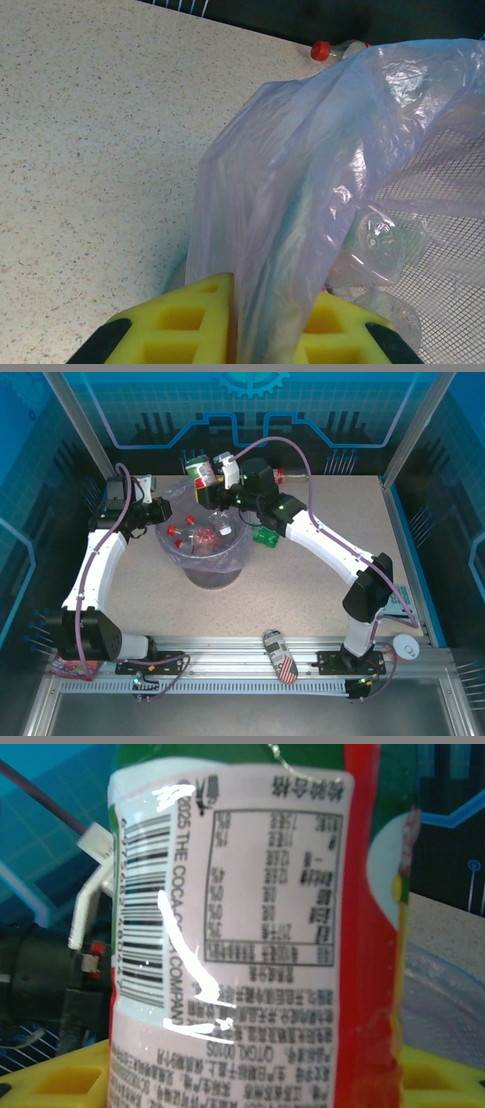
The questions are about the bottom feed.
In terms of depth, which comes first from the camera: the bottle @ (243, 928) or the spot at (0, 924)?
the bottle @ (243, 928)
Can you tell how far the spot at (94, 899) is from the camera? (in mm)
about 187 millimeters
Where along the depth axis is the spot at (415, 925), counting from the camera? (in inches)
about 21.3 inches
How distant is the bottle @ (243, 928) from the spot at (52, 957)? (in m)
about 0.177 meters
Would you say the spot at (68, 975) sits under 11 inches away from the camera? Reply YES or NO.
YES
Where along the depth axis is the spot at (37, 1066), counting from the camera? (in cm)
about 6.9 centimeters
